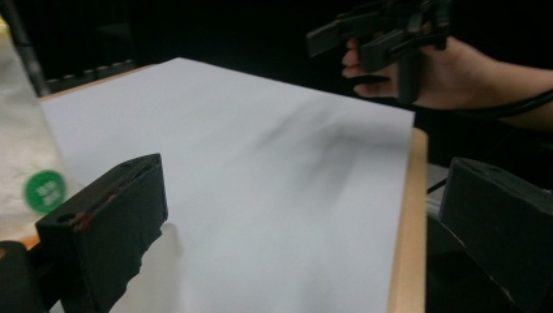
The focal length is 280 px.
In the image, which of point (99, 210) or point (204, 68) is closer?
point (99, 210)

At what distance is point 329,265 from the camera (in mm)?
225

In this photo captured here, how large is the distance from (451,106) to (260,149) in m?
0.23

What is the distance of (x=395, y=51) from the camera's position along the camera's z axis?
0.23 meters

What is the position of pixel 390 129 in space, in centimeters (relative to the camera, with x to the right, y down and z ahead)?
(17.3, -4.1, 43.0)

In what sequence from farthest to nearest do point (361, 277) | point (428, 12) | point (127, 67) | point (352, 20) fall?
point (127, 67) → point (352, 20) → point (428, 12) → point (361, 277)

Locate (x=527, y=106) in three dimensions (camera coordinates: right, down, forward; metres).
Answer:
(0.272, -0.055, 0.305)

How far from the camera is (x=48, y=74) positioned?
1.94 m

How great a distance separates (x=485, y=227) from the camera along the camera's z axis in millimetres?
74

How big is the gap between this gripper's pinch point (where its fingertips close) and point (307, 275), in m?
0.13

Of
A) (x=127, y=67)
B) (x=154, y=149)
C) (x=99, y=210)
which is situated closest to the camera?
(x=99, y=210)

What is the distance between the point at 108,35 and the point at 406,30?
183.3cm

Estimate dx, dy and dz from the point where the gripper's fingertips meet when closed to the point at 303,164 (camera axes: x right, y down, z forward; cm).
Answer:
(2.2, 0.2, 22.2)

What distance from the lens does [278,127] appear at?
409 millimetres

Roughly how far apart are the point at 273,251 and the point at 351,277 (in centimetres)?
6.4

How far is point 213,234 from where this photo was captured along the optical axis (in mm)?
242

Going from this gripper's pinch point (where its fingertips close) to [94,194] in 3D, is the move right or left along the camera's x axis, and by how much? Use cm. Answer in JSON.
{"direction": "left", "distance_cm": 4.8}

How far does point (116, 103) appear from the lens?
0.43 m

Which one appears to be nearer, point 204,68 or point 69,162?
point 69,162

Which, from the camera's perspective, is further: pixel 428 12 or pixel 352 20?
pixel 352 20

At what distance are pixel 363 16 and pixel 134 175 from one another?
0.975ft

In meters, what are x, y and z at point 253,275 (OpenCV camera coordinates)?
(-0.017, 0.089, 0.212)

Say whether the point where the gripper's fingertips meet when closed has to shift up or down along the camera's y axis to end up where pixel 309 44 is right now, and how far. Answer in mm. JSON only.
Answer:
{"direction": "up", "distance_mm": 126}

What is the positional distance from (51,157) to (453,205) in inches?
7.97

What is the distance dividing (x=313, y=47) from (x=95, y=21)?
93.40 inches

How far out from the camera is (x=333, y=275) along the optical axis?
21.7cm

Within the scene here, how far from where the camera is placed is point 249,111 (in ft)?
1.46
